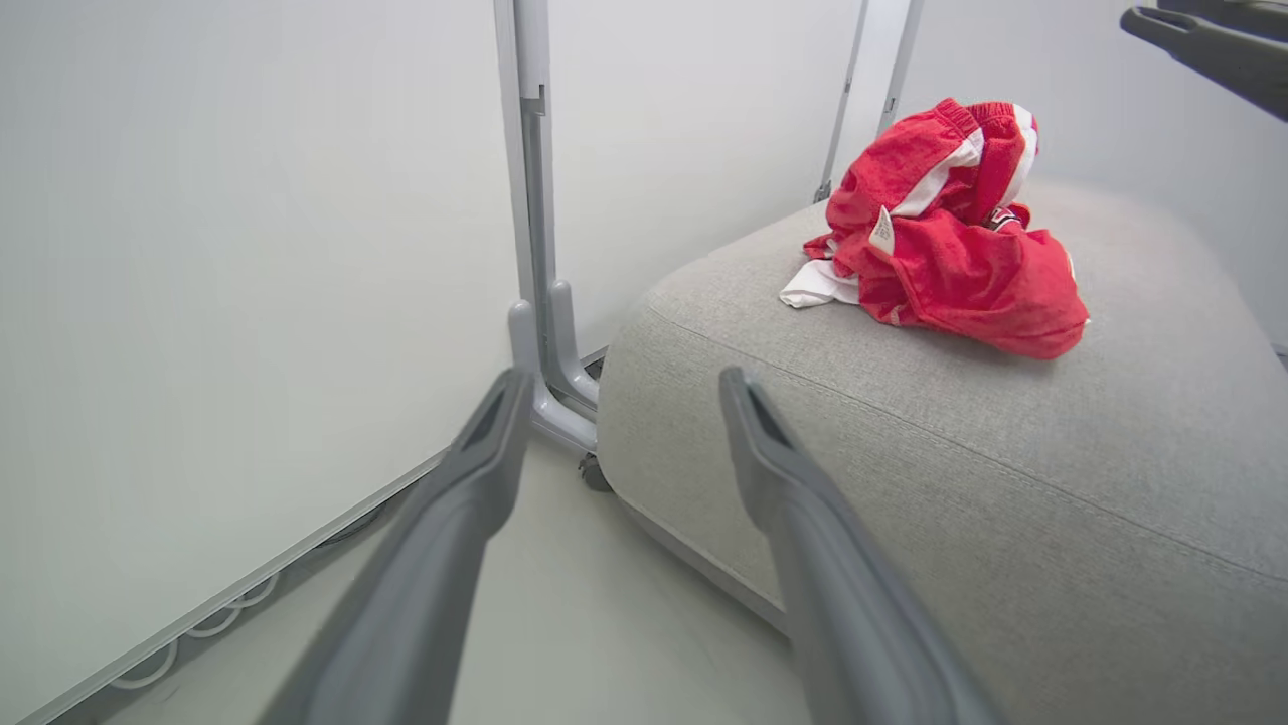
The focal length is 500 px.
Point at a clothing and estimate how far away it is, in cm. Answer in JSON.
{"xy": [941, 255], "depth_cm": 34.5}
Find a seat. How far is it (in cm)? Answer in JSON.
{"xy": [1062, 484], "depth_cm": 28.4}
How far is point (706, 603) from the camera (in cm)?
56.8
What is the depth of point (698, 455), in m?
0.437
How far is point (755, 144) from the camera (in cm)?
106.6
